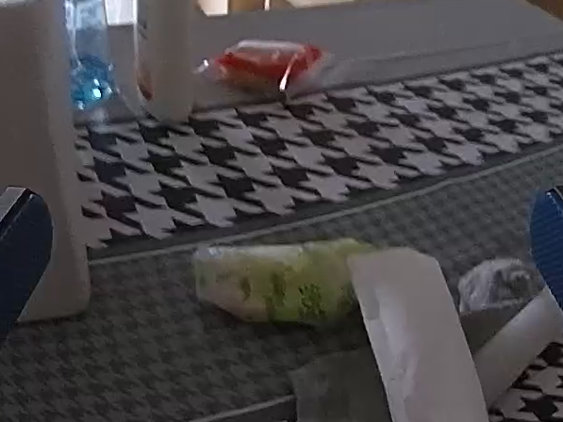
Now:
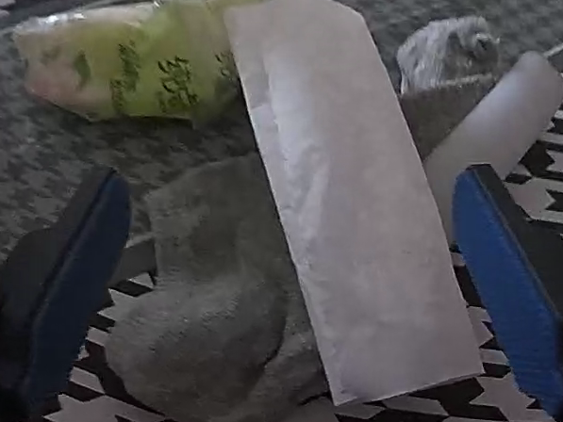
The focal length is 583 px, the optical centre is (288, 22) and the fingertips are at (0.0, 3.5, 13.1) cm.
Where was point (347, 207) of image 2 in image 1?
[429, 377]
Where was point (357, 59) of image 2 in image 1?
[435, 292]
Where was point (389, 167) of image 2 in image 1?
[454, 355]
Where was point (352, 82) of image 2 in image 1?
[432, 305]
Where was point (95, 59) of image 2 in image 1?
[255, 282]
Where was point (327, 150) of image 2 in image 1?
[417, 346]
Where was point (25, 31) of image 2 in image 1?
[203, 258]
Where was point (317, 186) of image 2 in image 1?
[411, 366]
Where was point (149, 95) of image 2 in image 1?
[293, 309]
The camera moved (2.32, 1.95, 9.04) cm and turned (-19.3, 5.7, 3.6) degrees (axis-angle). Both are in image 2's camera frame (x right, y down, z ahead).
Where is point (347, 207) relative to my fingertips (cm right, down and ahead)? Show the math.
In image 1: (429, 377)
Lens distortion: too large to triangulate
Estimated depth ≈ 11.5 cm
Right of the camera ≈ 1.2 cm
Down from the camera ≈ 3.8 cm
Offset = (right, down, depth) - fingertips = (1.2, 3.8, 11.5) - (0.0, 3.5, 13.1) = (1.2, 0.3, -1.6) cm
Would the fingertips close on that exact spot? yes
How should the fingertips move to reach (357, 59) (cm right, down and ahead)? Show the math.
In image 1: (435, 292)
Lens distortion: too large to triangulate
Estimated depth ≈ 15.6 cm
Right of the camera = (x - centre x) * depth / focal length = (357 - 288) * 15.6 / 583 = 1.8 cm
Down from the camera = (y - centre y) * depth / focal length = (59 - 22) * 15.6 / 583 = 1.0 cm
Offset = (right, down, depth) - fingertips = (1.8, 1.0, 15.6) - (0.0, 3.5, 13.1) = (1.8, -2.5, 2.5) cm
Would the fingertips close on that exact spot? no
